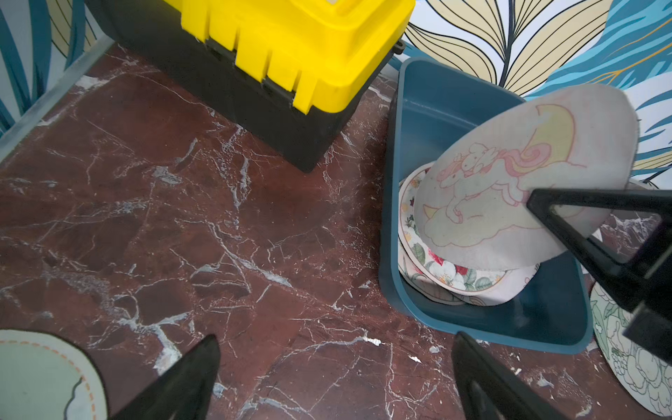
Which one's further back, the surface at <365, 295> or the surface at <204, 399>?
Options: the surface at <365, 295> | the surface at <204, 399>
the surface at <365, 295>
how far the surface at <599, 142> from the surface at <231, 141>
Options: 131.3cm | 34.7cm | 67.5cm
34.7cm
Give me the direct distance from the surface at <204, 399> to the surface at <365, 295>.
Options: 31.4cm | 21.4cm
21.4cm
How much distance separates the camera from the surface at <231, 141>?
Options: 17.4cm | 30.7cm
30.7cm
